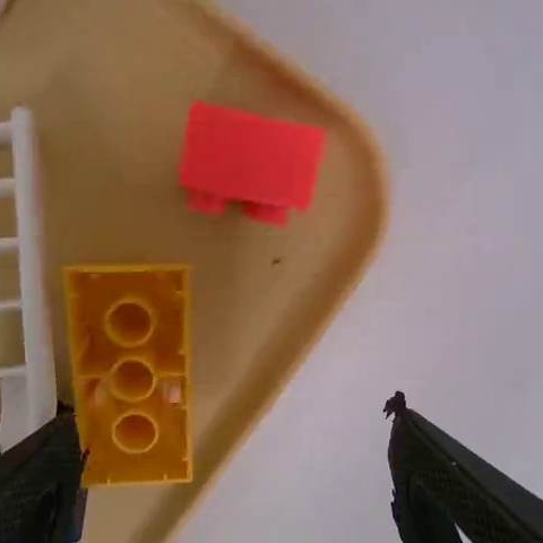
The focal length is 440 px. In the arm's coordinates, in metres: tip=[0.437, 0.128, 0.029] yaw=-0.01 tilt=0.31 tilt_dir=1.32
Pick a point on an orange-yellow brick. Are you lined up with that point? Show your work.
Orange-yellow brick: at (132, 373)
Where the gripper would land: (223, 356)
Offset right in the image ~ -0.026 m
Offset up in the image ~ 0.003 m
Image right, in the arm's axes = (cos(yaw), sin(yaw)) = (cos(-0.01), sin(-0.01)) = (1.000, -0.010)
Image up, in the arm's axes = (-sin(yaw), cos(yaw)) = (0.010, 1.000)
Move = offset right * image right + offset up * image up = -0.026 * (1.000, -0.010) + 0.003 * (0.010, 1.000) = (-0.026, 0.003) m
Goal = tip + move = (0.437, 0.128) + (-0.026, 0.003) = (0.411, 0.131) m
Length of the move = sqrt((-0.026)**2 + 0.003**2) = 0.026 m
Lined up (within 0.02 m)? 0.026 >= 0.02, so no
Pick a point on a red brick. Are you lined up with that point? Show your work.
Red brick: at (253, 157)
Where the gripper would land: (223, 356)
Offset right in the image ~ 0.006 m
Offset up in the image ~ 0.060 m
Image right, in the arm's axes = (cos(yaw), sin(yaw)) = (cos(-0.01), sin(-0.01)) = (1.000, -0.010)
Image up, in the arm's axes = (-sin(yaw), cos(yaw)) = (0.010, 1.000)
Move = offset right * image right + offset up * image up = 0.006 * (1.000, -0.010) + 0.060 * (0.010, 1.000) = (0.007, 0.060) m
Goal = tip + move = (0.437, 0.128) + (0.007, 0.060) = (0.444, 0.188) m
Length of the move = sqrt(0.007**2 + 0.060**2) = 0.060 m
Lined up (within 0.02 m)? 0.060 >= 0.02, so no
